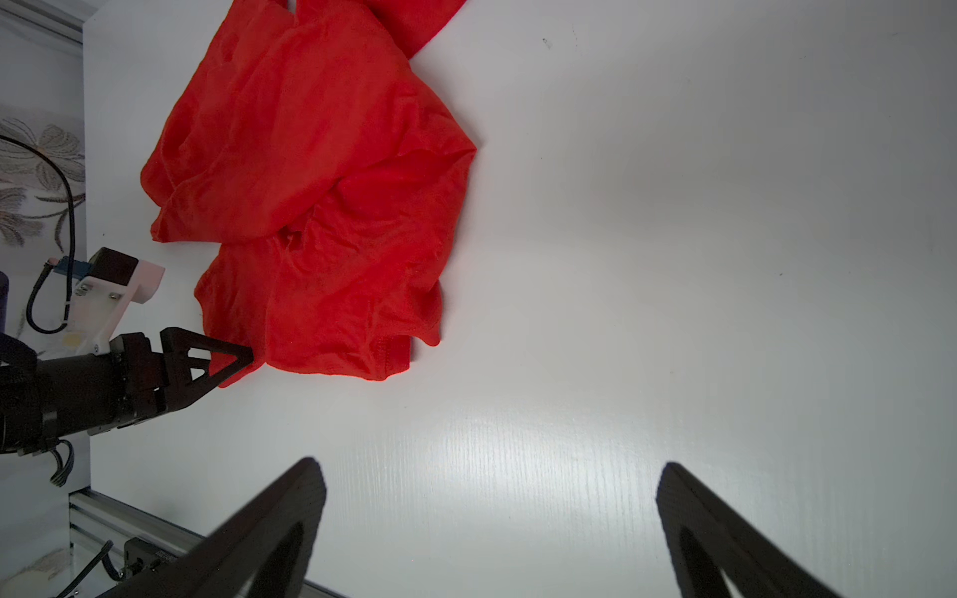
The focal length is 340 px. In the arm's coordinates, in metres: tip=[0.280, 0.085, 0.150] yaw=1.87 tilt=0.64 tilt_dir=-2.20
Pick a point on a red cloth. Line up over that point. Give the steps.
Red cloth: at (310, 160)
Where the gripper would land: (572, 382)
Gap right in the image ≈ -0.223 m
Gap up in the image ≈ 0.166 m
Image right, in the arm's axes = (cos(yaw), sin(yaw)) = (cos(1.87), sin(1.87)) = (-0.295, 0.956)
Image up, in the arm's axes = (-sin(yaw), cos(yaw)) = (-0.956, -0.295)
Move = gap right × image right + gap up × image up = -0.223 × (-0.295, 0.956) + 0.166 × (-0.956, -0.295) = (-0.093, -0.262) m
Goal = tip + move = (0.280, 0.085) + (-0.093, -0.262) = (0.187, -0.177) m
Length of the move = √((-0.093)² + (-0.262)²) = 0.278 m
Already lined up (within 0.02 m)? 0.278 ≥ 0.02, so no
